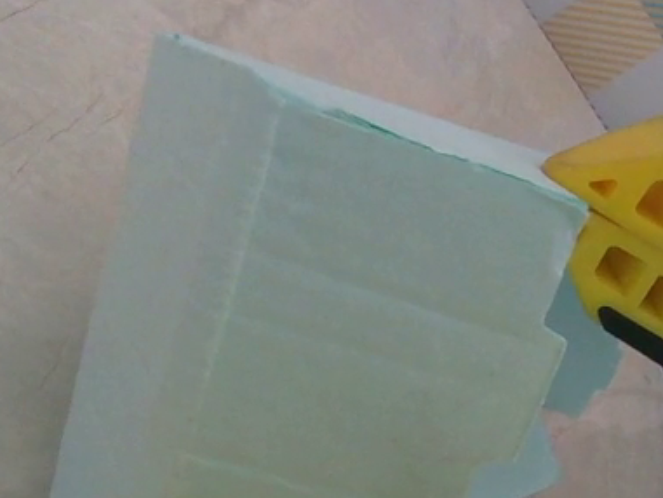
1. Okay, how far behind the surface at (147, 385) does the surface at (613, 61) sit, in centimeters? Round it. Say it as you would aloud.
fifty-nine centimetres
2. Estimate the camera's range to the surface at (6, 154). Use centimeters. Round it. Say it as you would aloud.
seventeen centimetres
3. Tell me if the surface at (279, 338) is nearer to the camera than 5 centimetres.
no
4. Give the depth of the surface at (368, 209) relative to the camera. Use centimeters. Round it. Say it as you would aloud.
eight centimetres
